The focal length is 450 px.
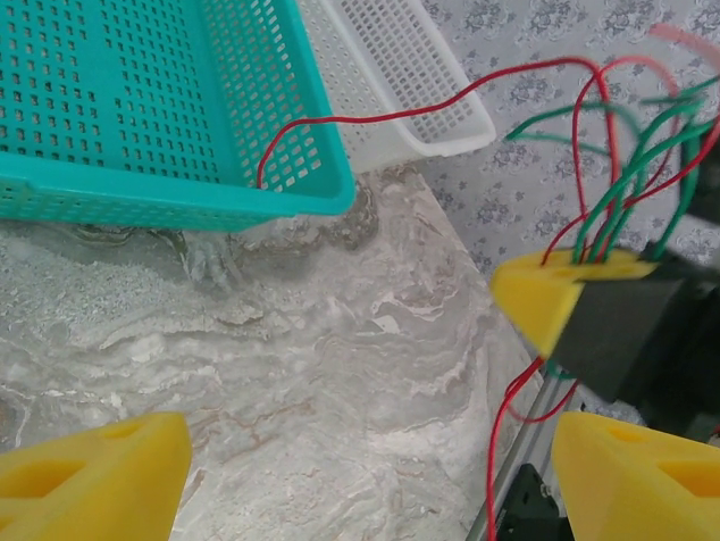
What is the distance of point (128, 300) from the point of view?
0.967 ft

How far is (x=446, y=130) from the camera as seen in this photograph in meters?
0.630

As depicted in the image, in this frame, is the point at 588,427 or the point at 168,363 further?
the point at 168,363

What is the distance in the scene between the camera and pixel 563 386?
0.657 metres

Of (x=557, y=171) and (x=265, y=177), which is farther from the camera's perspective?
(x=557, y=171)

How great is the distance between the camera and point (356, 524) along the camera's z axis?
33.7 centimetres

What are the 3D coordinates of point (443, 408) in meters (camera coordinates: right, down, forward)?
(0.086, 0.142, 0.458)

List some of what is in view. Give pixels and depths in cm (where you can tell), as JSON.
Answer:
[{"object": "teal basket", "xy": [132, 99], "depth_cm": 35.6}, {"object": "held cables", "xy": [613, 156]}]

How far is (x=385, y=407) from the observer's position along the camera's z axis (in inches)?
15.96

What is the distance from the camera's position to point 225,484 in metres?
0.287

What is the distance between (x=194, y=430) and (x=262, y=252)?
155mm

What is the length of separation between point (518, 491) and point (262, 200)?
16.11 inches

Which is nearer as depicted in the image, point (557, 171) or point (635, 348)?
point (635, 348)

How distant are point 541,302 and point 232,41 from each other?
1.232ft

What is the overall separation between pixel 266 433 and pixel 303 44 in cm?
30.7

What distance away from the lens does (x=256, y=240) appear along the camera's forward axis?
1.266 feet

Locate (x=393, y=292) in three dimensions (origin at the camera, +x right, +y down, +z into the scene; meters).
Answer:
(0.036, 0.024, 0.481)

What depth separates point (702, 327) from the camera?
172mm
